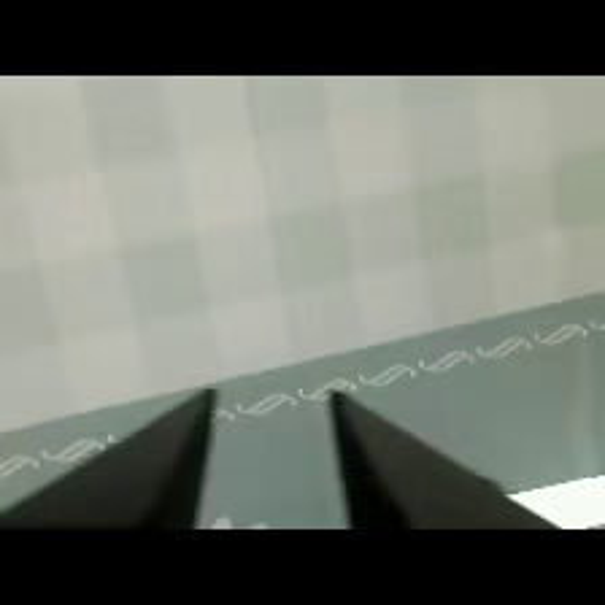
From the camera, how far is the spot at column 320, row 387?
14.4 inches

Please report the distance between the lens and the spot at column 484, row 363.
14.9 inches

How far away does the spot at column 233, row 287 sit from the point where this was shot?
13.6 inches

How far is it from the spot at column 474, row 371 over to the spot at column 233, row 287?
5.9 inches

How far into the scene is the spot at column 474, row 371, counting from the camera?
14.9 inches

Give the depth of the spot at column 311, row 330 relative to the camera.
14.1 inches

